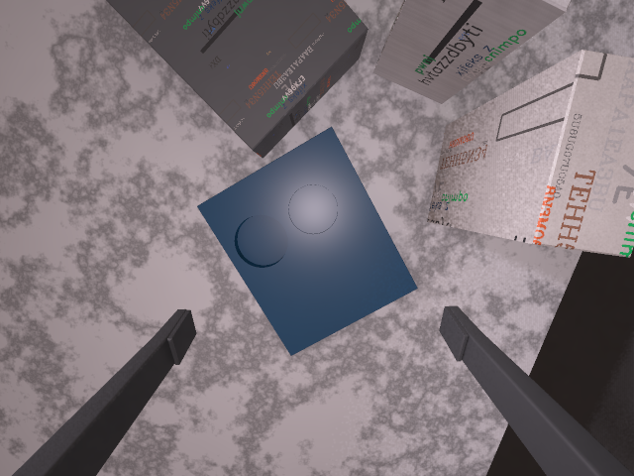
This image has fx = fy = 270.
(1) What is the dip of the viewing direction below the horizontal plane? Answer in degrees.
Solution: 82 degrees.
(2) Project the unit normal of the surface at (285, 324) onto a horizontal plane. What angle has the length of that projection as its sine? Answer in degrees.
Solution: 0 degrees.
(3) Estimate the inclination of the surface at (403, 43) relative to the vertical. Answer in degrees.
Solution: 0 degrees.
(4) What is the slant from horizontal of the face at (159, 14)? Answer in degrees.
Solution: 0 degrees.
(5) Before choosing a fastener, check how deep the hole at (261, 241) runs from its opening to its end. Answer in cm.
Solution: 0.9 centimeters.
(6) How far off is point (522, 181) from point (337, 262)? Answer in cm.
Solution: 14.2 centimeters.
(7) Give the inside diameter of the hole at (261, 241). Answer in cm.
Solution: 4.7 centimeters.
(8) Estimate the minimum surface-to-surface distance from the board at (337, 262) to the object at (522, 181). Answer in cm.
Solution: 3.8 centimeters.
